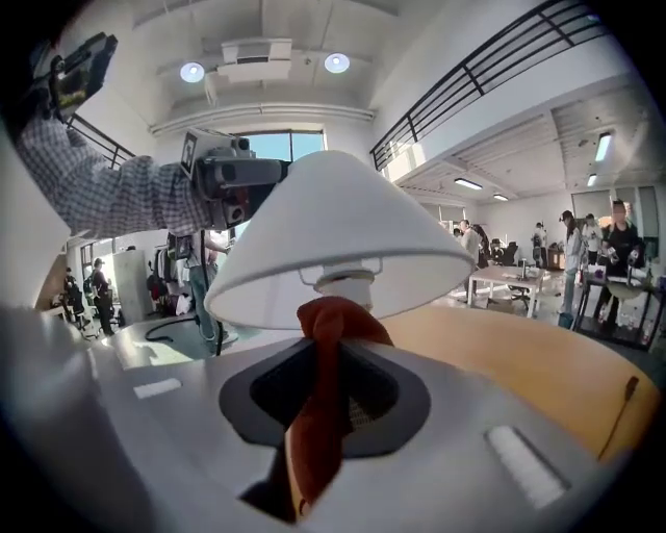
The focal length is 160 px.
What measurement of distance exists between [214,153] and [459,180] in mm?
3880

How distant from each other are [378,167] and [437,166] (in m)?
1.609

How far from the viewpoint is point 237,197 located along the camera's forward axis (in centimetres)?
20.3

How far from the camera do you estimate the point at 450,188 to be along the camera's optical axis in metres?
3.141

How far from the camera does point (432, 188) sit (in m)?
3.349

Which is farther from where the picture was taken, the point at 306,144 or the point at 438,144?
the point at 306,144

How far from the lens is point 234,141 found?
0.175 metres

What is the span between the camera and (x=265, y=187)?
7.94 inches

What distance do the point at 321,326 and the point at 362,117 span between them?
5150 millimetres

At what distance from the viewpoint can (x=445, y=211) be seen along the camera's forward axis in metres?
3.980

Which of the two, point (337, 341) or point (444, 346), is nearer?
point (337, 341)

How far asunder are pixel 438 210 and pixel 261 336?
17.199ft

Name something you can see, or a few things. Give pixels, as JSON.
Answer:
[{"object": "rust-red cloth", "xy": [318, 427]}]

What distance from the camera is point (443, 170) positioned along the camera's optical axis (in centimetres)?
233.0

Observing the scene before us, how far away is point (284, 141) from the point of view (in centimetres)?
339.5

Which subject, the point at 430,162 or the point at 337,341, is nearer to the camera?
the point at 337,341

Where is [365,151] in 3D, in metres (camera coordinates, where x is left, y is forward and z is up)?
(-0.914, 3.511, 2.854)

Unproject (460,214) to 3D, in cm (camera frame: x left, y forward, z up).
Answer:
(-412.7, 403.5, 149.7)
